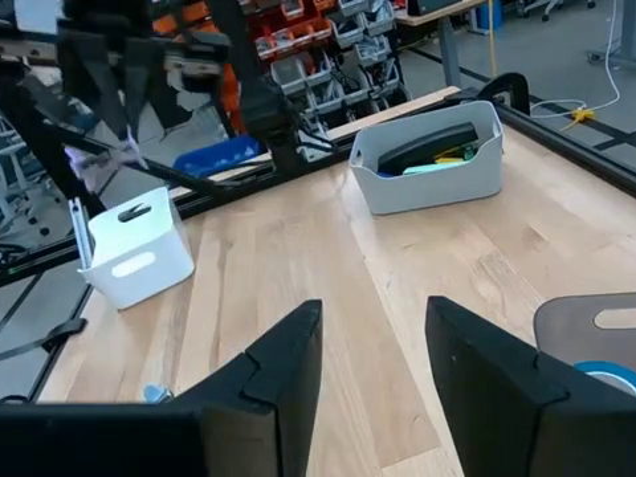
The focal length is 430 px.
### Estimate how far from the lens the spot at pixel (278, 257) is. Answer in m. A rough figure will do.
0.59 meters

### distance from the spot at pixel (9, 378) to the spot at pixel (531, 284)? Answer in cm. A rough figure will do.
245 centimeters

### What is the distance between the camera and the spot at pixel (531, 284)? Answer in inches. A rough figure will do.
16 inches

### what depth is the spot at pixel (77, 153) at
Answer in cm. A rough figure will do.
73 centimeters

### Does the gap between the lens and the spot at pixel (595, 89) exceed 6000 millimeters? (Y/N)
N

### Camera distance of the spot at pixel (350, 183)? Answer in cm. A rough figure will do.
71 centimeters

